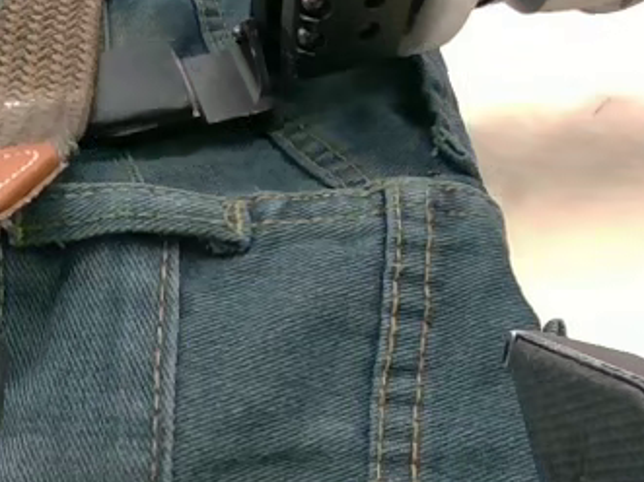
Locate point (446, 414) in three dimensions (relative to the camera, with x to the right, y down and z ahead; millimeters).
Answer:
(26, 37, 165)

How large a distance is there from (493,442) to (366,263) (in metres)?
0.051

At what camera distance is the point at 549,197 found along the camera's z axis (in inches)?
10.40

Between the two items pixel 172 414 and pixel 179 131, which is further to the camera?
pixel 179 131

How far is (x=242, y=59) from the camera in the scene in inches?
8.79

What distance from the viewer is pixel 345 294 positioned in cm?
18.0

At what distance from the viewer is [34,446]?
0.498 feet

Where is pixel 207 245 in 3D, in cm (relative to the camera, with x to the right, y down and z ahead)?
(-2.7, 0.1, 18.2)

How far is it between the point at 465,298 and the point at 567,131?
0.400ft

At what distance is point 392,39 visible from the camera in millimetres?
201

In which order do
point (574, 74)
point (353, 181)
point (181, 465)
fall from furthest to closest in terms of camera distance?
point (574, 74), point (353, 181), point (181, 465)

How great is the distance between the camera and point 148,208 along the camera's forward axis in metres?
0.180

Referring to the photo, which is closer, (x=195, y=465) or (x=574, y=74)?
(x=195, y=465)

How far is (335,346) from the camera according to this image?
173 millimetres

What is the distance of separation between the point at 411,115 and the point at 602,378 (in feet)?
0.524

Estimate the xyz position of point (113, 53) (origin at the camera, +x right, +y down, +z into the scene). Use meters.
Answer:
(-0.062, -0.056, 0.228)

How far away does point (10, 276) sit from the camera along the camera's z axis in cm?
17.2

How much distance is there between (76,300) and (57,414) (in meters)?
0.028

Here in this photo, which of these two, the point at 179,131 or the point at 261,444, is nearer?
the point at 261,444

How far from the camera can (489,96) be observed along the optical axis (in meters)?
0.288

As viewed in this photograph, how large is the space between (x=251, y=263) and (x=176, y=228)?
20mm

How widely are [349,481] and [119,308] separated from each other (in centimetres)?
6.3

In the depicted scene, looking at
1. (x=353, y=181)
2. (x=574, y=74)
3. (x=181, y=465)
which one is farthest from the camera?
(x=574, y=74)
